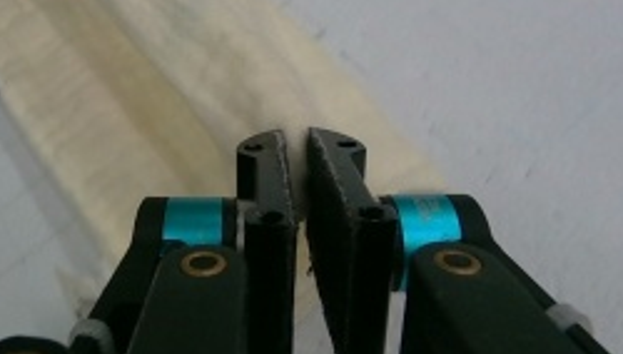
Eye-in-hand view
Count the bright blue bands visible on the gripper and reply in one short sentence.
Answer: There are two bright blue bands.
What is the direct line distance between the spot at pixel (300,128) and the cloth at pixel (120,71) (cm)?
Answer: 9.0 centimetres
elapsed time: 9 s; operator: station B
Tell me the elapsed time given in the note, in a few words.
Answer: 9 seconds
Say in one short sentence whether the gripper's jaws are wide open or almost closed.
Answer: The gripper is almost closed, with only a narrow gap between its jaws.
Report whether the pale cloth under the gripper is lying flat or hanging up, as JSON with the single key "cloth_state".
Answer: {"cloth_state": "lying flat"}
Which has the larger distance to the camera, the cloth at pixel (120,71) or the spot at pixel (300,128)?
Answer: the cloth at pixel (120,71)
